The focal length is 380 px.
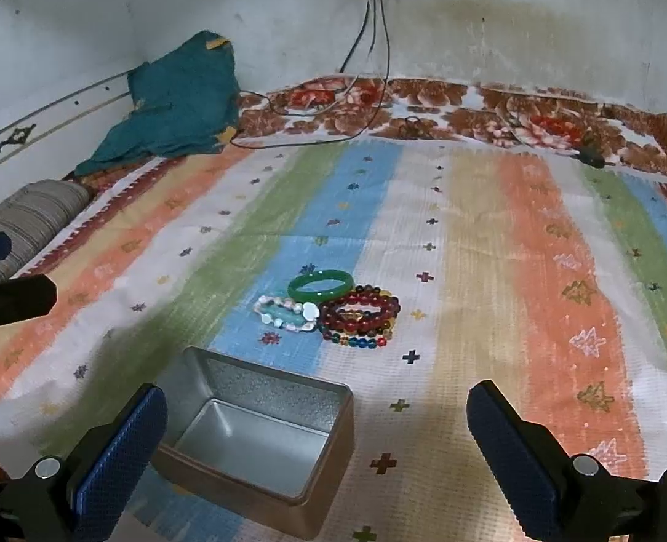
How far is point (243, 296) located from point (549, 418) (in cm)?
34.9

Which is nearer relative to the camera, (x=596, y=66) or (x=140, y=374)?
(x=140, y=374)

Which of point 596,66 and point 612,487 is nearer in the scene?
point 612,487

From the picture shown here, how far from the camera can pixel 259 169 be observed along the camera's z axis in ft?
2.432

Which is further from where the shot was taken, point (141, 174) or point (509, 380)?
point (141, 174)

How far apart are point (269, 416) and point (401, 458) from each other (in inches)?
4.52

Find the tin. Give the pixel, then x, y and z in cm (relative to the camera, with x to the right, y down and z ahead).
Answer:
(257, 438), at (-6.1, 13.5, 28.1)

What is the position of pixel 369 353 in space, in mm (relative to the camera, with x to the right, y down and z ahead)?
(34, 78, 352)

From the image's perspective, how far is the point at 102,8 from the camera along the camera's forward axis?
3.088ft

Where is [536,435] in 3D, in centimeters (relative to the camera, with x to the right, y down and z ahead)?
(5.1, 4.0, 7.8)

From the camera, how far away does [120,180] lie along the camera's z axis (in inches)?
32.06

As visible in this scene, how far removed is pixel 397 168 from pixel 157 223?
443mm

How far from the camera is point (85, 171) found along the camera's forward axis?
0.863 meters

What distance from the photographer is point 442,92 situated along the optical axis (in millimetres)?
934

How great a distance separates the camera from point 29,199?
25.77 inches

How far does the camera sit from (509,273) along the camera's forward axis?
415 mm

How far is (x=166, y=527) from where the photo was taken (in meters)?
0.204

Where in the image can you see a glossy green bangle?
(322, 285)

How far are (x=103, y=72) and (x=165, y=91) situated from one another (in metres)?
0.313
